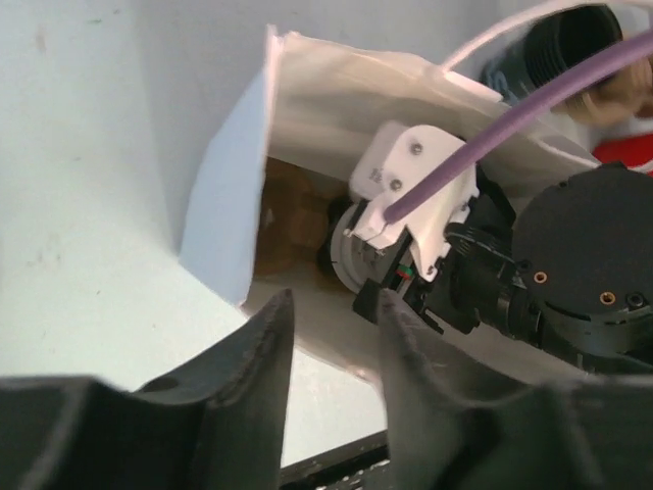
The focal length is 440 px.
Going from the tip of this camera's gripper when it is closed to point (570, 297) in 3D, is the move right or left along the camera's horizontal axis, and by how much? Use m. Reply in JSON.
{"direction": "right", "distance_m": 0.080}

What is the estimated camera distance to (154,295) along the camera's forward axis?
16.11 inches

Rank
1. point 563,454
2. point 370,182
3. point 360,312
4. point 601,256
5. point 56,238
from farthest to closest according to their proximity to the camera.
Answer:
point 56,238 > point 360,312 > point 370,182 > point 601,256 > point 563,454

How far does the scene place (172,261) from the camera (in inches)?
16.30

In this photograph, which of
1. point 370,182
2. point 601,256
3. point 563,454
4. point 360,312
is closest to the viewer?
point 563,454

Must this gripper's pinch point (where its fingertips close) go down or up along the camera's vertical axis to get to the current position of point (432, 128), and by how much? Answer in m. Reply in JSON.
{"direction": "up", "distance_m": 0.074}

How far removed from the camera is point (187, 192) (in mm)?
419

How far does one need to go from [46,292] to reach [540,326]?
15.13 inches

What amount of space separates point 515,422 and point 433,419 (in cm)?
2.4

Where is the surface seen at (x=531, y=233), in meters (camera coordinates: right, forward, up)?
(0.077, 0.162, 0.004)

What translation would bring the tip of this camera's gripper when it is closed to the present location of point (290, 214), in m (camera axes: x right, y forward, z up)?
(-0.037, 0.266, 0.047)

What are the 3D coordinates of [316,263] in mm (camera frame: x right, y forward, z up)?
(-9, 435, -19)

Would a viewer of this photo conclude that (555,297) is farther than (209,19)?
No

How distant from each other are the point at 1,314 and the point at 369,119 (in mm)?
343

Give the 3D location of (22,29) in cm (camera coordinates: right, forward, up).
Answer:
(-25.4, 37.3, 18.1)

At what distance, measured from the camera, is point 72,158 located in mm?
386

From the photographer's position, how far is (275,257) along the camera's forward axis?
0.420 m

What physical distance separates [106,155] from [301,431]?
0.330m

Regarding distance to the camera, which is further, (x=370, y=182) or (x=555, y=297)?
(x=370, y=182)

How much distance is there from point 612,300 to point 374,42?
42.1 cm

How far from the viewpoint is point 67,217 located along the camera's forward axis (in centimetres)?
38.5

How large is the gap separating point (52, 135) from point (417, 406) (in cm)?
41.3

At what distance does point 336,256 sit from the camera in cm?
37.2

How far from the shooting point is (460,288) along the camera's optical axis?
249 millimetres

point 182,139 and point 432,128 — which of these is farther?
point 182,139

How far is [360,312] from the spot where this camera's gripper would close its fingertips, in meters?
0.109

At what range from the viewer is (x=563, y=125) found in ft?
1.893
